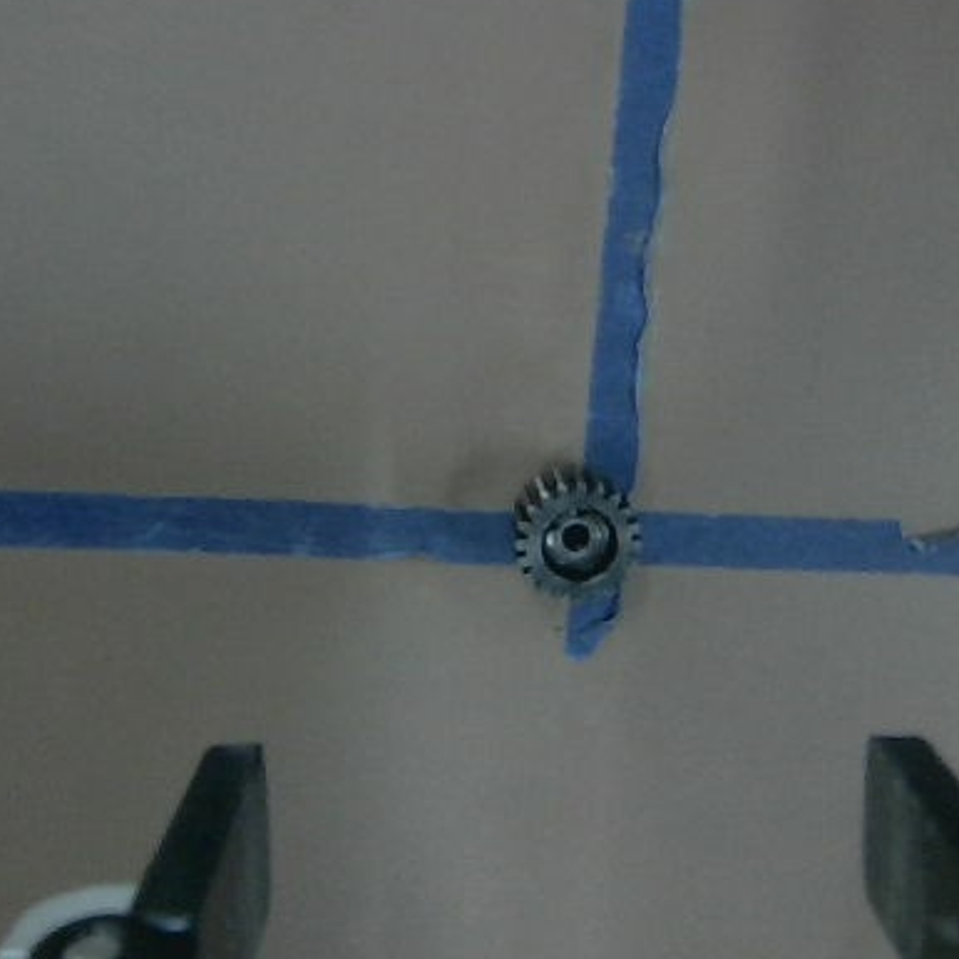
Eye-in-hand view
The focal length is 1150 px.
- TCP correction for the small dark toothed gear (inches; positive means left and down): -0.2, -1.0
